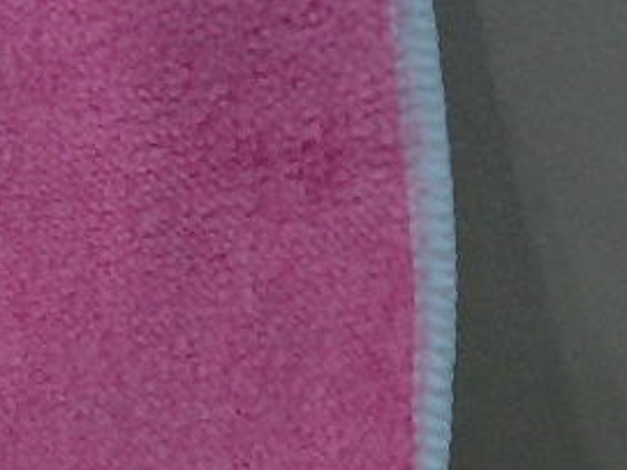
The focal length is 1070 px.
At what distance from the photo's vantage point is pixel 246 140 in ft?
0.630

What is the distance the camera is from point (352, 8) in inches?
7.42

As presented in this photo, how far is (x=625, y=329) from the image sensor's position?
17.1 centimetres

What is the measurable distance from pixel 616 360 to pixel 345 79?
6.5cm

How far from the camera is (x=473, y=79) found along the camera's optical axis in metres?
0.178

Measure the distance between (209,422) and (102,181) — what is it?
0.049 meters

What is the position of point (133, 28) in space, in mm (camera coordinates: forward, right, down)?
(197, -33, -37)

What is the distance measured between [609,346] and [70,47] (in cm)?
10.9

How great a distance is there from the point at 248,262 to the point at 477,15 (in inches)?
2.22

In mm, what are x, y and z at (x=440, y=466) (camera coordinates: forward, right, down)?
(176, 21, 38)

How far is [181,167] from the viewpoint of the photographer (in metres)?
0.194

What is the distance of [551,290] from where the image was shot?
175 millimetres

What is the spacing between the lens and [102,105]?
0.650 feet

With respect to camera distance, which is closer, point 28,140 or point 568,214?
point 568,214

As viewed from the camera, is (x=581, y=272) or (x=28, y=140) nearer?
(x=581, y=272)

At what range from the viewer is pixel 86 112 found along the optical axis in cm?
19.9

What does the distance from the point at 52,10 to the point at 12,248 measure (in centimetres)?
4.5

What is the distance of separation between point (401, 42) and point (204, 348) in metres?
0.063

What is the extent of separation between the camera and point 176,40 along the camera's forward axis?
195 millimetres

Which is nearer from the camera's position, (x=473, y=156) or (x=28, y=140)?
(x=473, y=156)

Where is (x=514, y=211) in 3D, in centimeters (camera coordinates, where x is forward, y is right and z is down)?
(17.7, 3.2, -0.4)
